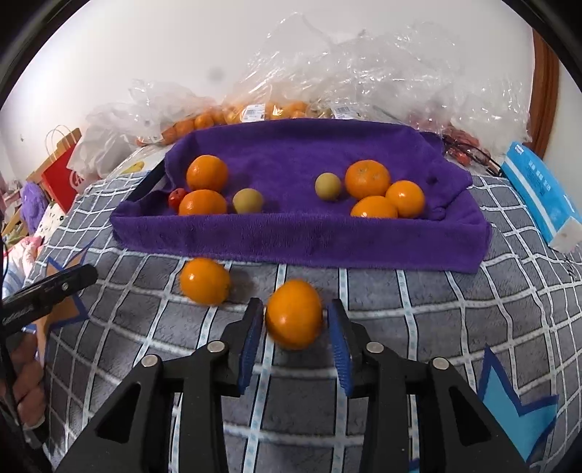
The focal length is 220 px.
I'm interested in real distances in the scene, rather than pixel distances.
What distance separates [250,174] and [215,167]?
4.9 cm

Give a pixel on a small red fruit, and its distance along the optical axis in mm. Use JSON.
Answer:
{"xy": [175, 198], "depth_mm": 195}

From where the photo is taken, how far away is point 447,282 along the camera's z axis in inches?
5.31

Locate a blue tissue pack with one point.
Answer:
(542,193)

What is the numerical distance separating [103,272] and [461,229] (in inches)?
12.17

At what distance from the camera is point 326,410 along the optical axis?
9.2 centimetres

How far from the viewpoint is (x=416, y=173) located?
0.217 m

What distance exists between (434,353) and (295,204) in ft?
0.526

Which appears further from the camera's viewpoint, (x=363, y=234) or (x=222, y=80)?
(x=222, y=80)

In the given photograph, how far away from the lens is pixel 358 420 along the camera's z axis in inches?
3.37

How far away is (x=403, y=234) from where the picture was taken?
133 millimetres

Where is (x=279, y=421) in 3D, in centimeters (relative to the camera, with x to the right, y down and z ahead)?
(-0.8, 8.8, 8.9)

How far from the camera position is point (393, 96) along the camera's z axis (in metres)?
0.251

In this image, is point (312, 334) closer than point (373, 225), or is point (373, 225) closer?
point (312, 334)

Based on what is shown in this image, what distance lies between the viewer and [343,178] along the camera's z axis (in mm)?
217

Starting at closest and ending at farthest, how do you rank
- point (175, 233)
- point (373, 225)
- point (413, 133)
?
point (373, 225)
point (175, 233)
point (413, 133)

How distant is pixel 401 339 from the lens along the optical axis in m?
0.114

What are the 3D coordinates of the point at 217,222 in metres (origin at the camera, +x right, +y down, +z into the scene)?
(-0.052, -0.017, 0.143)

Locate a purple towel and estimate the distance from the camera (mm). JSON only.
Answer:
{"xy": [298, 226], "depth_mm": 138}

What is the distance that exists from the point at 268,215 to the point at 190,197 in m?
0.070
